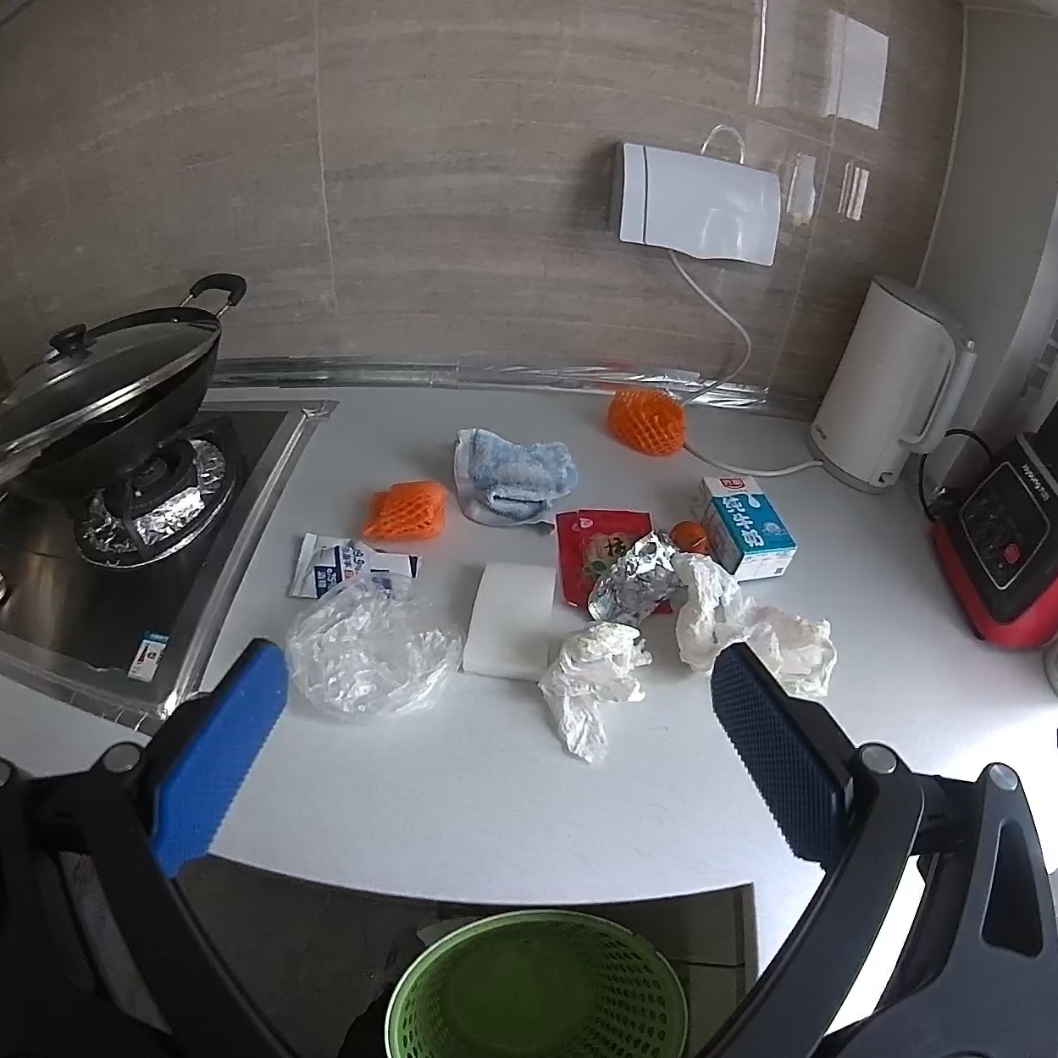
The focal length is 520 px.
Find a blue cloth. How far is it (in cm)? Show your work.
Pixel: (504, 482)
Opposite edges: (454, 471), (570, 491)
Span in the image = √((570 - 454)² + (491 - 471)²) = 118 px
Real span ≈ 11.6 cm
Depth = focal length × real span / span in the image = 520 × 11.6 / 118 = 51.1 cm
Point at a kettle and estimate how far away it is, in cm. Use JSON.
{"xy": [904, 371], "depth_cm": 44.5}
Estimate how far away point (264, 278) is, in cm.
58.0
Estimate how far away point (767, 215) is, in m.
0.455
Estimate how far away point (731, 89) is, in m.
0.393
